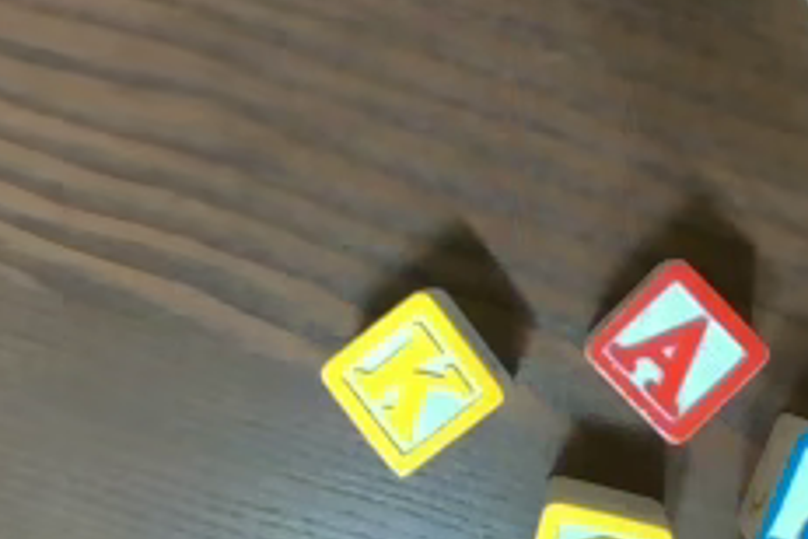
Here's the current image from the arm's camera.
Q: What does the yellow cube located at (414,379) measure across?
A: About 0.033 m across.
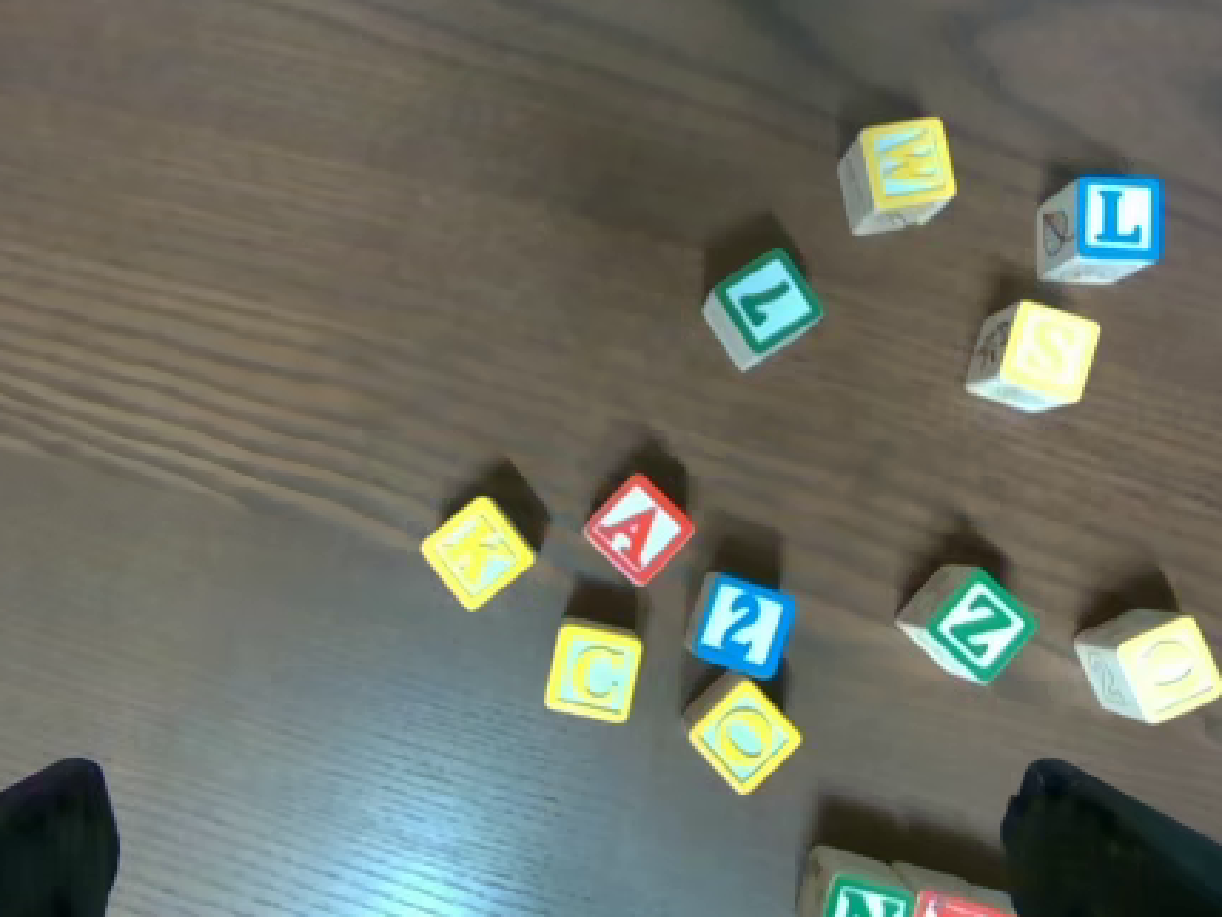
Q: What does the yellow block located at (744,733) measure across?
A: About 0.035 m across.
